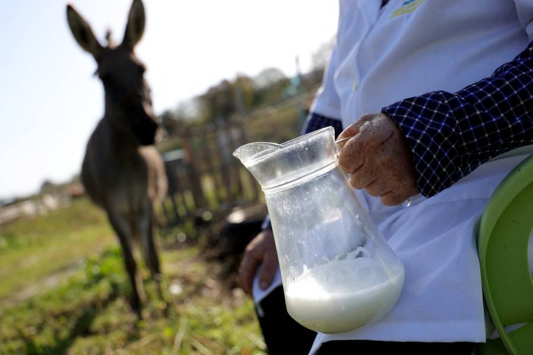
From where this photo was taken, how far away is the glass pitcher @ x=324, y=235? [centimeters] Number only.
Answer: 68.6
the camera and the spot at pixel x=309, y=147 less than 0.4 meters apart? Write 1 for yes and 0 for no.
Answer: 0
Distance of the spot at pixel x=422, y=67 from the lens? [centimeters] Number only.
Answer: 80.8
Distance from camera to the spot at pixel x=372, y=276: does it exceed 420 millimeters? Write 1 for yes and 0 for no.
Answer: 1
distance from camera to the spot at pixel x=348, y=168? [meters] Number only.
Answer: 0.697
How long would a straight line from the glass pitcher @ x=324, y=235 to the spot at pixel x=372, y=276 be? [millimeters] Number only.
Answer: 69
